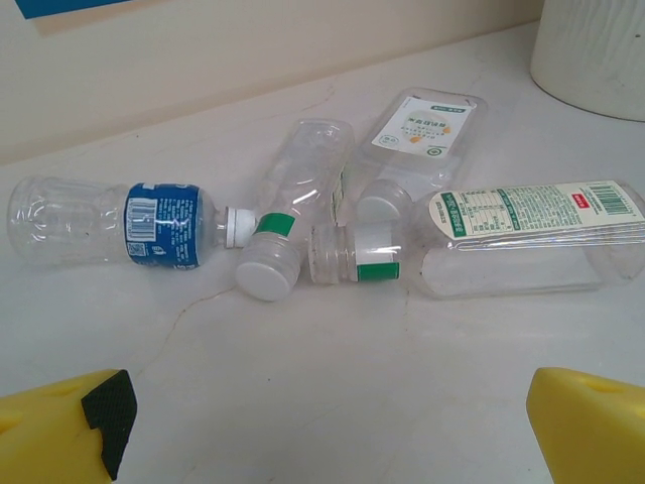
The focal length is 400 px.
**Question:** Is the white label seen at (474, 214) farther left than the robot hand? Write 1 for yes and 0 for no.
**Answer:** 0

**Question:** Compared with the blue label seen at (159, 216), is the white label seen at (474, 214) further right or left in the photo?
**Answer:** right

